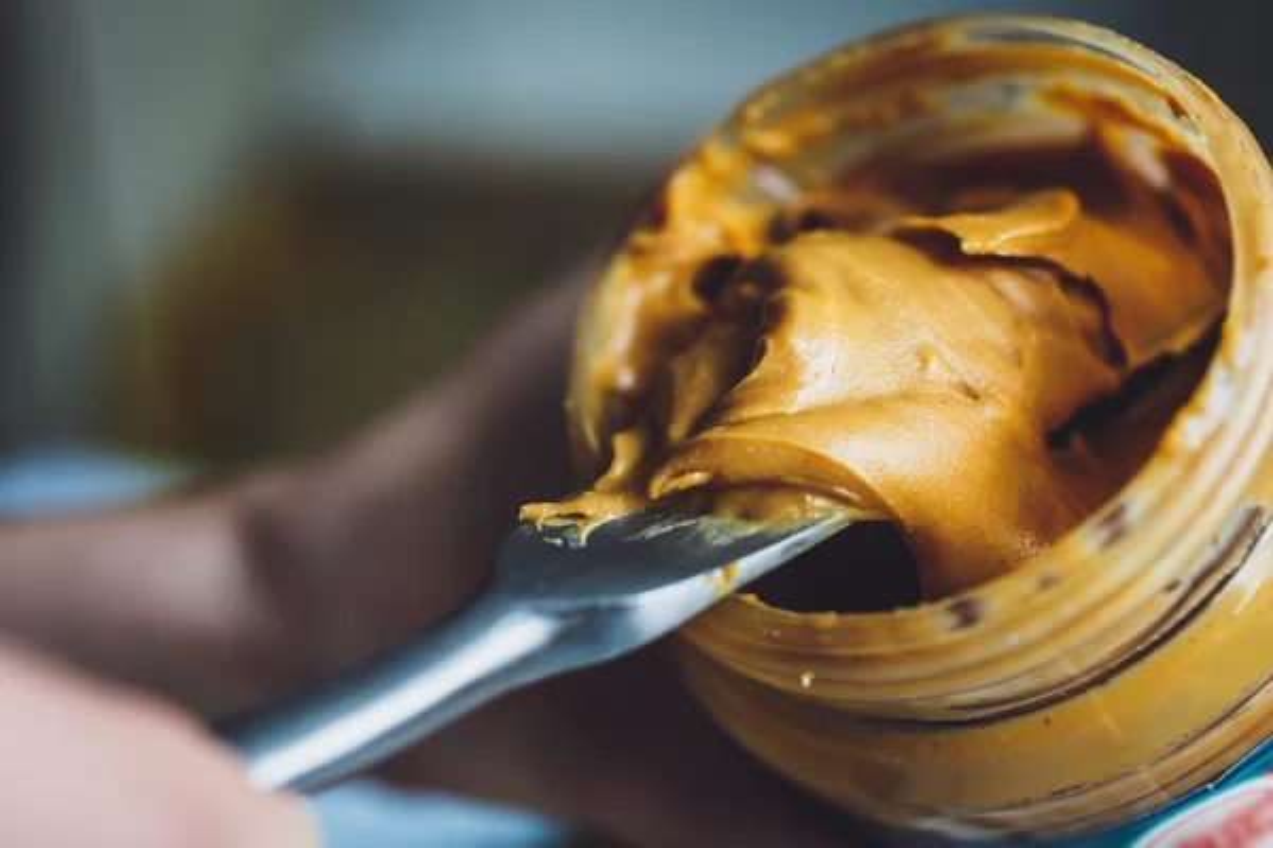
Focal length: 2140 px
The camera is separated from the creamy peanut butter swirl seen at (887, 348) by 21 centimetres.
